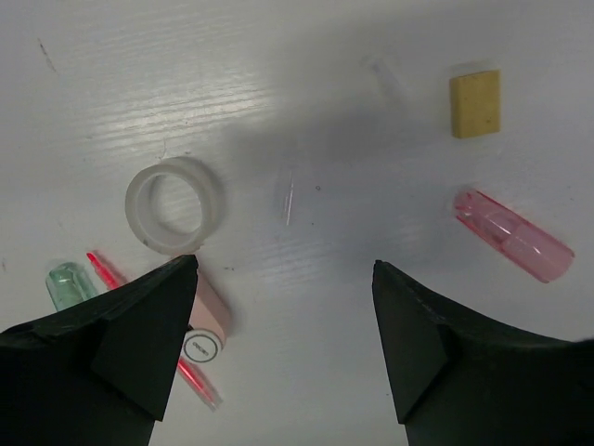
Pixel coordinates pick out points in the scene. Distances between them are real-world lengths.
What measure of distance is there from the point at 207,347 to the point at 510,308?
205 mm

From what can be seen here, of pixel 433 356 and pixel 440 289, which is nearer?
pixel 433 356

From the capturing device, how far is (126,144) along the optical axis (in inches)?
8.15

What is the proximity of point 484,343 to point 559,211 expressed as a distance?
0.692 ft

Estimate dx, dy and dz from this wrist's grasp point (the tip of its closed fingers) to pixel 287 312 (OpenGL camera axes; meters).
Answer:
(-0.001, -0.042, -0.098)

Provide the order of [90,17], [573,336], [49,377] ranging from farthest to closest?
[573,336] > [90,17] > [49,377]

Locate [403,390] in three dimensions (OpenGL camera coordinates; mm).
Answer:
(31, -47, -104)

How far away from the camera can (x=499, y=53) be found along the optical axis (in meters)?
0.194

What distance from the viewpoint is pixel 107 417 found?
0.082m

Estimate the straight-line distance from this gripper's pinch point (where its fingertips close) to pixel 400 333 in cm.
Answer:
5.8

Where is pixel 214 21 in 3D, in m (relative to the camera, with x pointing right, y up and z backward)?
(-0.042, 0.105, -0.186)

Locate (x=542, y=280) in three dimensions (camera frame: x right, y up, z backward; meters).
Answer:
(0.158, -0.035, -0.232)

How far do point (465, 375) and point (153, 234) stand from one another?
18.8cm

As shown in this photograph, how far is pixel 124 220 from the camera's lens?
22.3 cm

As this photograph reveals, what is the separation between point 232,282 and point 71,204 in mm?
108

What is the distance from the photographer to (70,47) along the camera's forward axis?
0.621 feet

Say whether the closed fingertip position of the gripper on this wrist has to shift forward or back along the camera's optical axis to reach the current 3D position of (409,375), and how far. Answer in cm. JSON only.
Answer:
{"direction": "back", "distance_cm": 5.1}

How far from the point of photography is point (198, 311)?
219 mm

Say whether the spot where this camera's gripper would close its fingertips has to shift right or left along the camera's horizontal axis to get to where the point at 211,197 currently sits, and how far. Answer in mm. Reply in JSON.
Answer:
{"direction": "left", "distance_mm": 43}

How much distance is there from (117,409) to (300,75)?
17.2 cm

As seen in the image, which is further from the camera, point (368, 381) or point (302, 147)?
point (368, 381)

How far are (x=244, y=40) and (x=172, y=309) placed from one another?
0.143m

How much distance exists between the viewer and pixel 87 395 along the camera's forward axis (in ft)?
0.243

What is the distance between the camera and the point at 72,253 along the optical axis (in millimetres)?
229

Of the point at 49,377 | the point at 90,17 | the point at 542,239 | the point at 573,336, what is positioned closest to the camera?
the point at 49,377

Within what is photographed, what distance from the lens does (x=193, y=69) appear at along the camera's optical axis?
0.637ft

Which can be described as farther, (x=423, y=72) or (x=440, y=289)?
(x=440, y=289)
